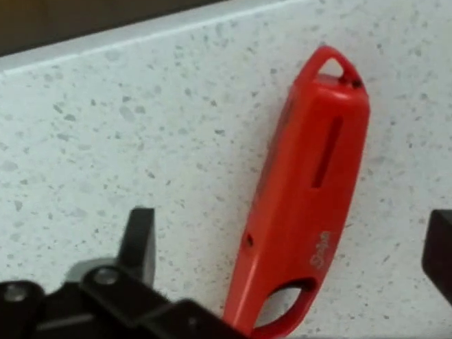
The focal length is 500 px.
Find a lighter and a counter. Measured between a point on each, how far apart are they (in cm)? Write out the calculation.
Lighter: pixel (310, 184), depth ~ 19.6 cm
Counter: pixel (25, 151), depth ~ 20.4 cm
Difference across the image ~ 11.4 cm
Depth difference = 20.4 - 19.6 = 0.8 cm
Straight-line distance = sqrt(difference across the image**2 + depth difference**2) = sqrt(11.4**2 + 0.8**2) = 11.4 cm
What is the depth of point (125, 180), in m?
0.216
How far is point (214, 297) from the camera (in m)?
0.250
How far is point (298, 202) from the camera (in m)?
0.199
